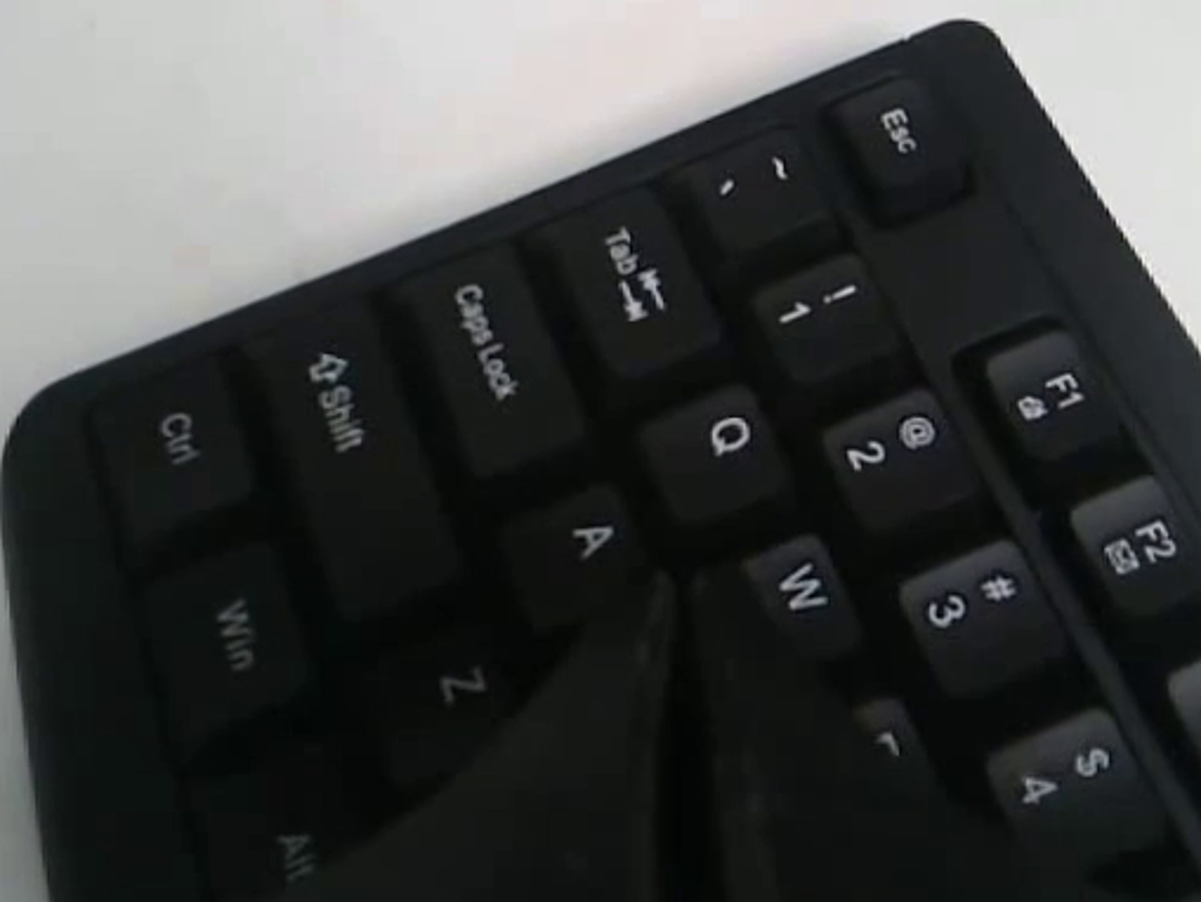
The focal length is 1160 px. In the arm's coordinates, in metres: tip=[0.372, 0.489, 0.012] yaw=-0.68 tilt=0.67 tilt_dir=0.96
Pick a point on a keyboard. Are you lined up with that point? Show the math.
Keyboard: at (838, 345)
Going straight down, the gripper lands at: (677, 715)
Error right in the image ≈ 0.019 m
Error up in the image ≈ 0.042 m
Image right, in the arm's axes = (cos(yaw), sin(yaw)) = (cos(-0.68), sin(-0.68)) = (0.778, -0.629)
Image up, in the arm's axes = (-sin(yaw), cos(yaw)) = (0.629, 0.778)
Move = error right × image right + error up × image up = 0.019 × (0.778, -0.629) + 0.042 × (0.629, 0.778) = (0.041, 0.021) m
Target = tip + move = (0.372, 0.489) + (0.041, 0.021) = (0.413, 0.510) m
Distance to move = √(0.041² + 0.021²) = 0.046 m
Lined up (within 0.02 m)? 0.046 ≥ 0.02, so no
